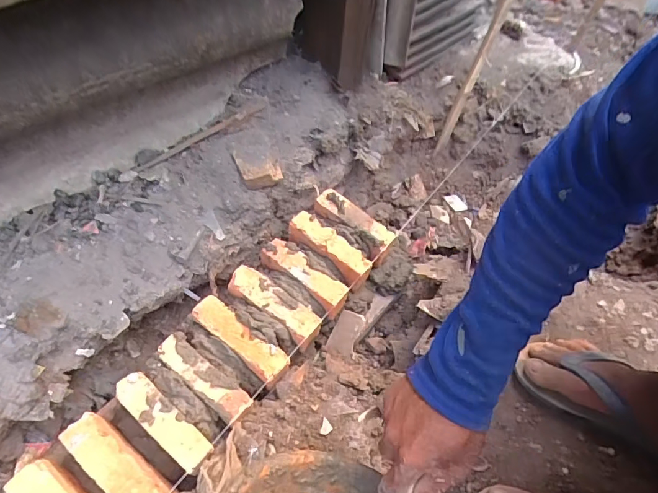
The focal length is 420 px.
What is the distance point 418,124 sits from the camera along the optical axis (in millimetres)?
1155

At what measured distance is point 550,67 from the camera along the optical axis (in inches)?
48.53

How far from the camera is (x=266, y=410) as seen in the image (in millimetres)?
622

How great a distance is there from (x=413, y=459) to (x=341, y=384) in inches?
14.05

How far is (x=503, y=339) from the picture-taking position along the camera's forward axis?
0.36 metres

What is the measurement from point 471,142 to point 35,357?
115.9cm

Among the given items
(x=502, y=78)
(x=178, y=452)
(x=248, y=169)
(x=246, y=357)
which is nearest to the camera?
(x=178, y=452)

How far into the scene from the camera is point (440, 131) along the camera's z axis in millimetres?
1246

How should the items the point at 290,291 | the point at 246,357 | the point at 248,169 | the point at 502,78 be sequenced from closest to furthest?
the point at 246,357 → the point at 290,291 → the point at 248,169 → the point at 502,78

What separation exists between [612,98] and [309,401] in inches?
21.67

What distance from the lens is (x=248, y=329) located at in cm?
63.7

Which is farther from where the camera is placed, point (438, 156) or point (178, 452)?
point (438, 156)

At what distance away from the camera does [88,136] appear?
718mm

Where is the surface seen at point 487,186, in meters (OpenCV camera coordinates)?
(0.471, -0.177, 1.257)

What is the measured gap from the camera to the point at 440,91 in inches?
48.34

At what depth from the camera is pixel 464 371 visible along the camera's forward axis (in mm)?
368

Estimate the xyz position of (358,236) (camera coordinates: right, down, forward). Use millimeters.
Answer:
(52, -18, 757)

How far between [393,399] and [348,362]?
0.37 m

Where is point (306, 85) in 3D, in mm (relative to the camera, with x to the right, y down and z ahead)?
(-50, -359, 946)

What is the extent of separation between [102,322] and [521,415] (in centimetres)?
61.6

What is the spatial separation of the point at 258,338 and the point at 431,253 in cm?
53.8

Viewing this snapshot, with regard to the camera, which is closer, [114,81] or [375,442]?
[375,442]
